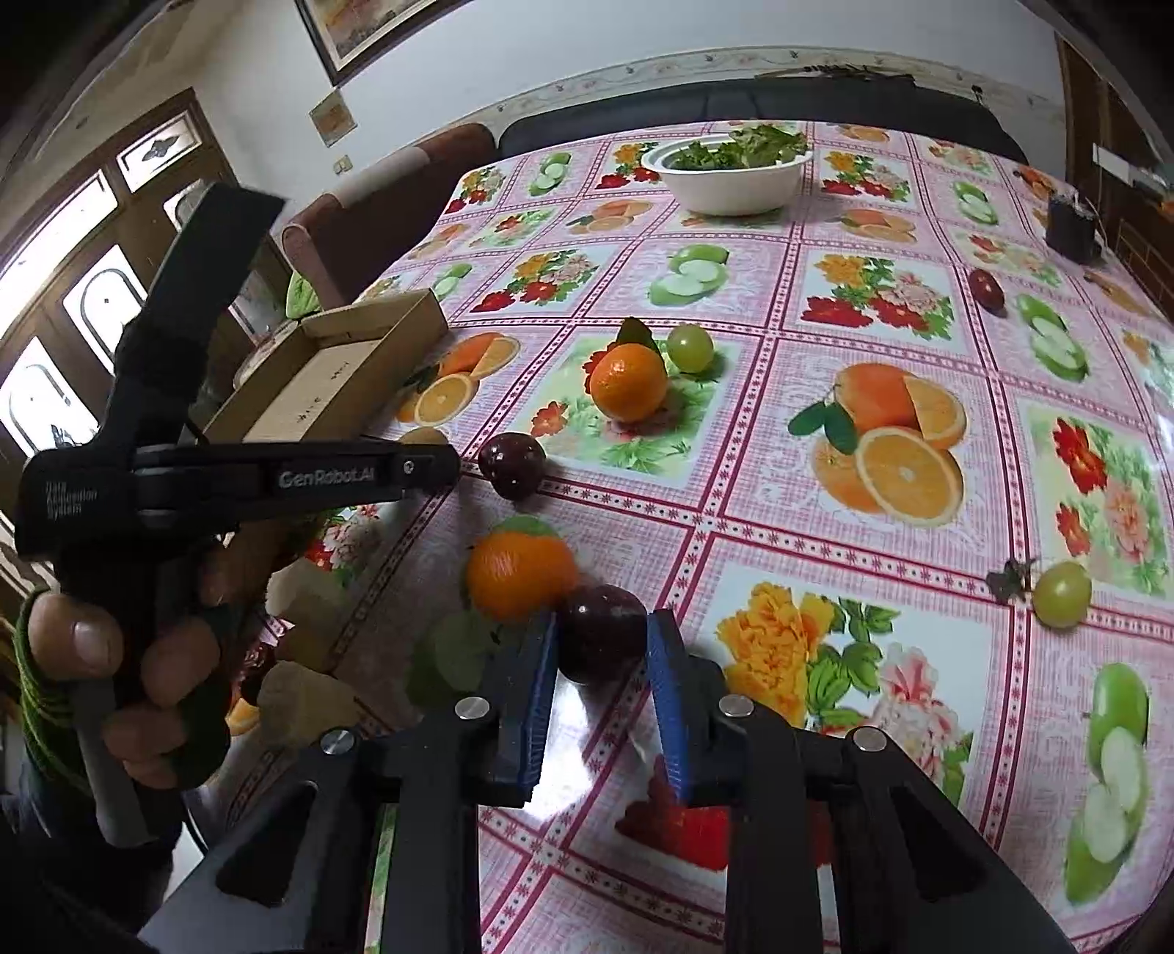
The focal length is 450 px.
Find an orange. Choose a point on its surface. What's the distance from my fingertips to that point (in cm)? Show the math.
Where the fingertips would meet: at (603, 629), depth ≈ 12.9 cm
Orange: at (629, 379), depth ≈ 17.7 cm
Forward = object depth - fingertip depth = 17.7 - 12.9 = 4.8 cm
Right of the fingertips ≈ 1.1 cm
Down from the fingertips ≈ -8.7 cm
Total distance = √(forward² + right² + down²) = √(4.8² + 1.1² + (-8.7)²) = 10.0 cm
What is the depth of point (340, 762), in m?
0.057
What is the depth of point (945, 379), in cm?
16.2
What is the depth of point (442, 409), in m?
0.249
